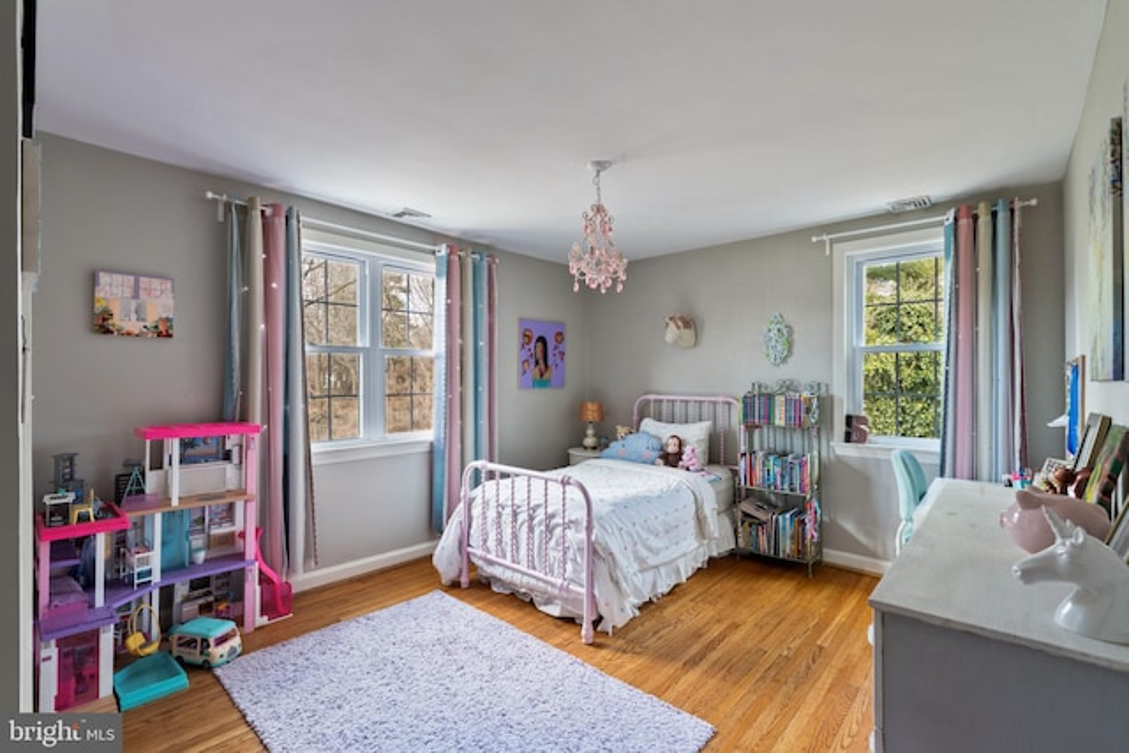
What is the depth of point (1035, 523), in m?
1.338
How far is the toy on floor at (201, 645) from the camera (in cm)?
243.2
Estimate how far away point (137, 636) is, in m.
2.418
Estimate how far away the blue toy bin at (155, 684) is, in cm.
224.6
